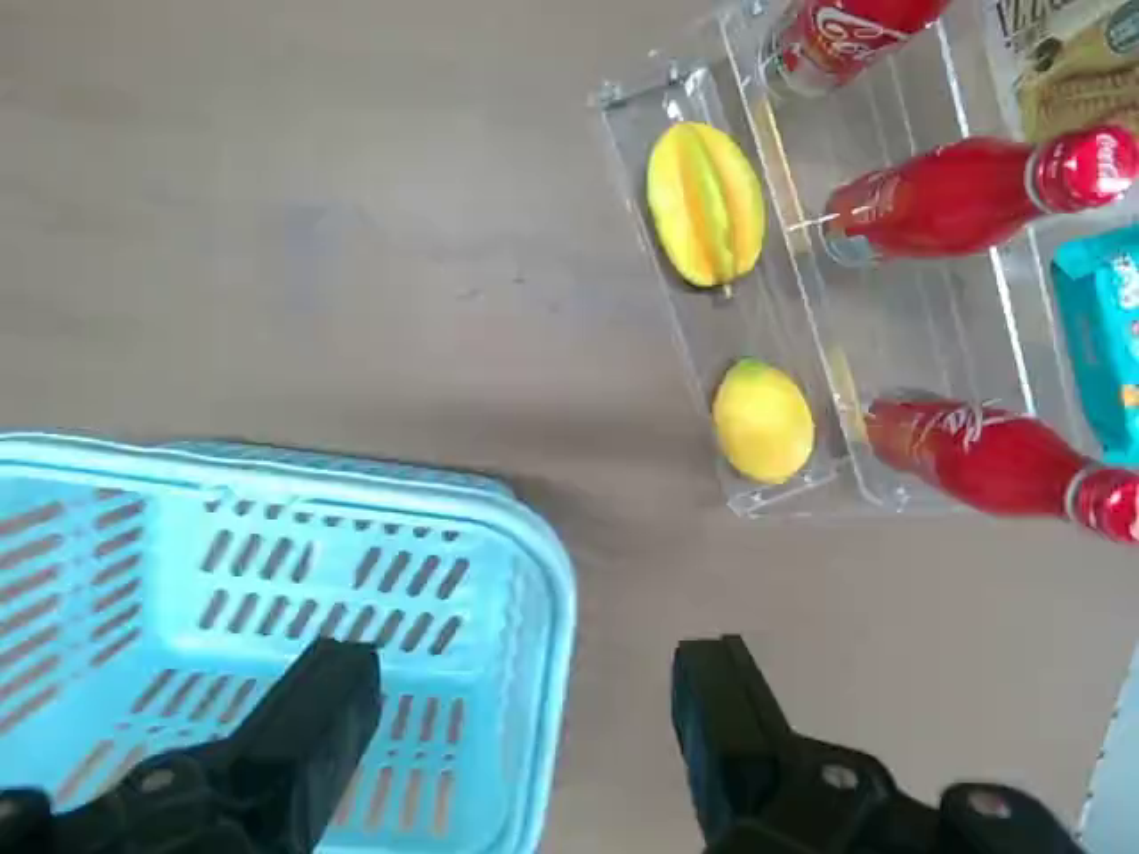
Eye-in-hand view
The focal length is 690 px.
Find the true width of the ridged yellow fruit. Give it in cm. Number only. 7.2
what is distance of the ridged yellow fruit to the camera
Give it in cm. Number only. 42.4
